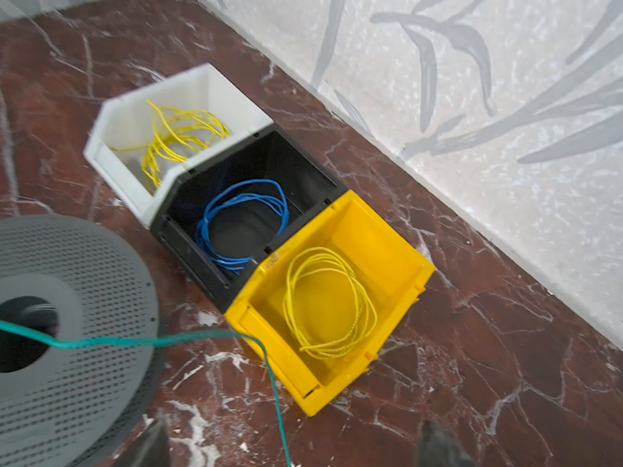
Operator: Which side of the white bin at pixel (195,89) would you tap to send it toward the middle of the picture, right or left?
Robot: left
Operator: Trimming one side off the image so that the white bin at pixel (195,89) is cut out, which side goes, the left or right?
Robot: left
